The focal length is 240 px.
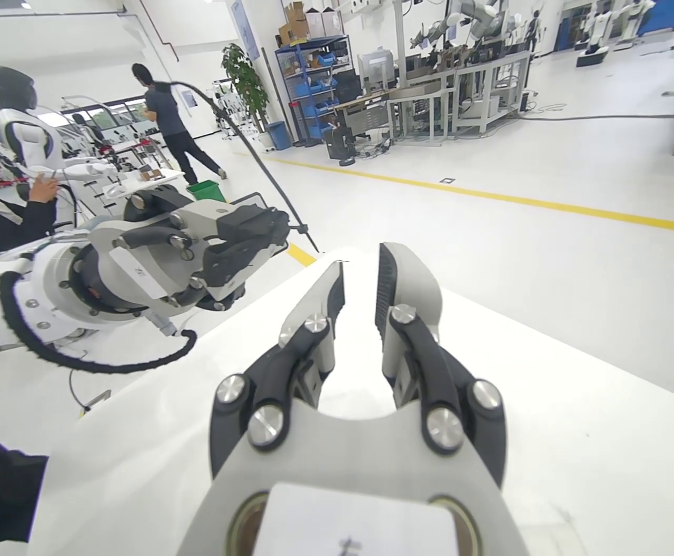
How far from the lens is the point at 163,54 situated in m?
4.887

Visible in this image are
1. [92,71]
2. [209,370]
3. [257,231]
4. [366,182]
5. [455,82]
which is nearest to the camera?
[257,231]

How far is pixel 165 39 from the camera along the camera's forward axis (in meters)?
4.798

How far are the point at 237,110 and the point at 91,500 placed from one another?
693.6 centimetres

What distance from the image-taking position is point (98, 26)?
427.1 cm

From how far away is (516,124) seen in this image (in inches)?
129.75

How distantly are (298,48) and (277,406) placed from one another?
5.353 m

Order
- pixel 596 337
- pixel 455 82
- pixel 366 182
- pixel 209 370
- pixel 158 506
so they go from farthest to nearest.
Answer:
pixel 455 82, pixel 366 182, pixel 596 337, pixel 209 370, pixel 158 506

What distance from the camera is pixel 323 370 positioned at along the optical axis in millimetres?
87

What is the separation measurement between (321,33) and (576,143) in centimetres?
428.0

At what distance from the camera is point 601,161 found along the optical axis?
2025 millimetres

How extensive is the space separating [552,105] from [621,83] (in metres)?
1.223

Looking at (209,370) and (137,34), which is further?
(137,34)

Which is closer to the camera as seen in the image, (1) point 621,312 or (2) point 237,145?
(1) point 621,312

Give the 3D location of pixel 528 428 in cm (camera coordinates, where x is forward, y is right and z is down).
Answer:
(25.8, 18.7, 18.5)

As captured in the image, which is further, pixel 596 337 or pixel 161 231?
pixel 596 337

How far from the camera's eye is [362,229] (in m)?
1.965

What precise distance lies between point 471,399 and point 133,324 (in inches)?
85.11

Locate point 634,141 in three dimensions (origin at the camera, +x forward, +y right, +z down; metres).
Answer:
(2.189, 2.596, -1.110)

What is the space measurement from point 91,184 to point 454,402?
2962 millimetres

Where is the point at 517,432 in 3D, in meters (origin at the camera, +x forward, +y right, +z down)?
(0.257, 0.175, 0.188)

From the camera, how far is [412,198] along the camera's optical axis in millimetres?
2233

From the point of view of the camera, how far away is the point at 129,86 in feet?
15.756
